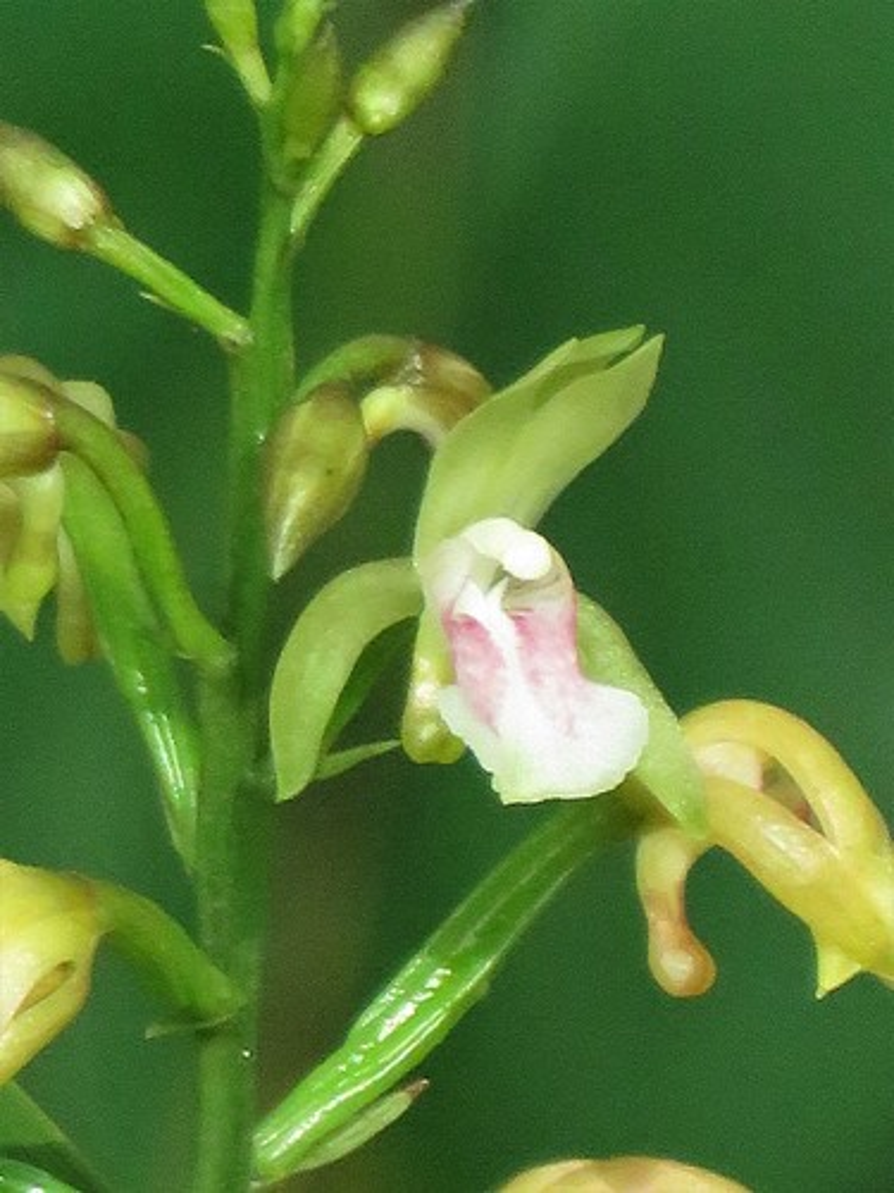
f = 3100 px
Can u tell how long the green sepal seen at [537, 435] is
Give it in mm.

10 millimetres

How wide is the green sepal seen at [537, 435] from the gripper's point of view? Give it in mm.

4 millimetres

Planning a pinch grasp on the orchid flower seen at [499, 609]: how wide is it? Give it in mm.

14 millimetres

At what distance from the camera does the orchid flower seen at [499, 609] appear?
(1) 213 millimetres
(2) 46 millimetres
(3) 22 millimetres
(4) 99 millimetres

4

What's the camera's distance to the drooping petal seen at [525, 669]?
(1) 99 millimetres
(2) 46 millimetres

1

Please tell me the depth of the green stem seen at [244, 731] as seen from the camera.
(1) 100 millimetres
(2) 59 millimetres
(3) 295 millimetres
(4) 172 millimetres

1

